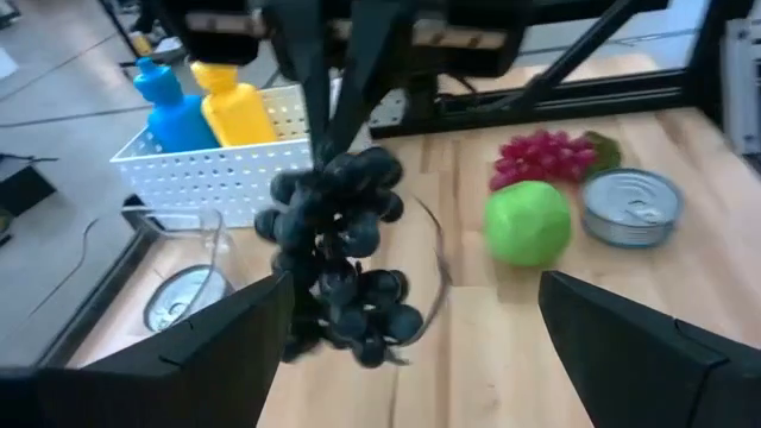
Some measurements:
- Is the green apple positioned on the right or on the left of the yellow bottle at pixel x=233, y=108, as seen in the image?
- Right
- Which direction in the image, down or up, should the green apple be moved toward the yellow bottle?
- Up
